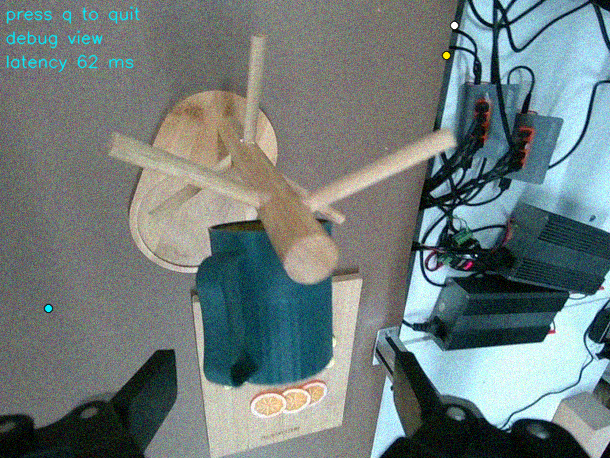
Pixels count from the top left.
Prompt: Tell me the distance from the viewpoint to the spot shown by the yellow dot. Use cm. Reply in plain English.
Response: The distance from the camera to the spot shown by the yellow dot is 44.3 centimetres.

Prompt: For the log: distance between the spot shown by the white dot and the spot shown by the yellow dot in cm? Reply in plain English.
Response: The estimated distance from the spot shown by the yellow dot to the spot shown by the white dot is 3.3 centimetres.

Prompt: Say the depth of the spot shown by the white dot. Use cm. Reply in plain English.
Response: Along the camera's viewing axis, the spot shown by the white dot is 43.5 centimetres out.

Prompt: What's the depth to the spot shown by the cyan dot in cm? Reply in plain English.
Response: The camera sees the spot shown by the cyan dot at a depth of 42.9 centimetres.

